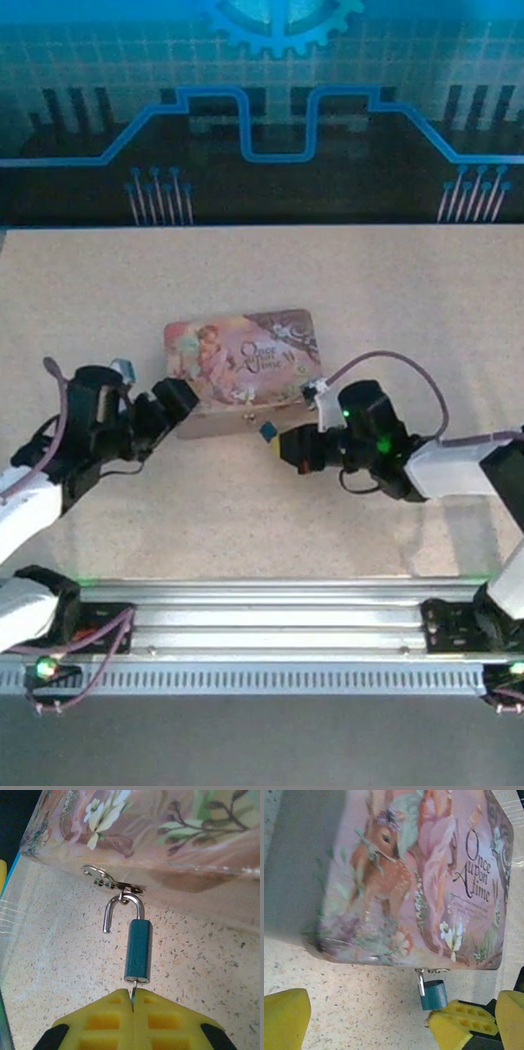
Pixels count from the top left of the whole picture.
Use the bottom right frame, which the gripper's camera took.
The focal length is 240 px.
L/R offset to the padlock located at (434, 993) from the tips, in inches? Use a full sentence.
Measured left/right from the fingertips, the padlock located at (434, 993) sits 1.2 inches right.
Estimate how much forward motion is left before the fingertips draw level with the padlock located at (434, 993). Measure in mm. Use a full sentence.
Looking down the gripper's axis, the fingertips are behind the padlock located at (434, 993) by 96 millimeters.
